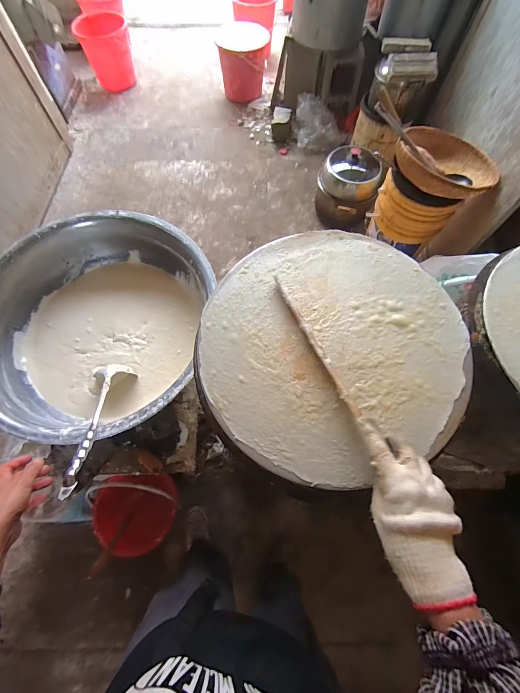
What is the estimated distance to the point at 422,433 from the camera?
1.348 feet

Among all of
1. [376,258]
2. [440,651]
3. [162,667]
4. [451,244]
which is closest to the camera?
[440,651]

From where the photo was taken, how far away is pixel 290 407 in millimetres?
428

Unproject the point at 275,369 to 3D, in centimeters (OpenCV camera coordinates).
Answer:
(2.2, 3.3, 44.6)

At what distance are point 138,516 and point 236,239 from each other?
125.2cm

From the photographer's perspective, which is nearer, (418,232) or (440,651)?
(440,651)

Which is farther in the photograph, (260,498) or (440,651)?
(260,498)

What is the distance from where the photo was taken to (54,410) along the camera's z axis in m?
0.689

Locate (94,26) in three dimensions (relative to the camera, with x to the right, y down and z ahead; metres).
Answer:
(-0.899, -1.733, 1.680)

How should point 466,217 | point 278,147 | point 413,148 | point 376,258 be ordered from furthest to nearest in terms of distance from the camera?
point 278,147 → point 466,217 → point 413,148 → point 376,258

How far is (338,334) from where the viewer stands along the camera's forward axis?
0.455 metres

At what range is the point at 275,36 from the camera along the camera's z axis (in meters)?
2.004

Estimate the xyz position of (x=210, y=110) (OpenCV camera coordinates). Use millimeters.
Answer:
(-299, -1424, 1870)

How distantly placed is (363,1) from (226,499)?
2192 mm

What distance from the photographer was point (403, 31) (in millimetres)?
1420

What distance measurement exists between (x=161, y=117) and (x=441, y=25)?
4.803ft

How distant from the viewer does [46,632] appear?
0.954 m

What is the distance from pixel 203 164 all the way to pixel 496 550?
211.8 cm

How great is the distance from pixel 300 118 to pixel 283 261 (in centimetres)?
166.7

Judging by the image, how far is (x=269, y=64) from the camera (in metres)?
1.965

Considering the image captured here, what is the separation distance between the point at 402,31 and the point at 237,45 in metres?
0.811

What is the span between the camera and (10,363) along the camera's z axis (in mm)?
707

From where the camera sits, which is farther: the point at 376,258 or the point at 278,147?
the point at 278,147
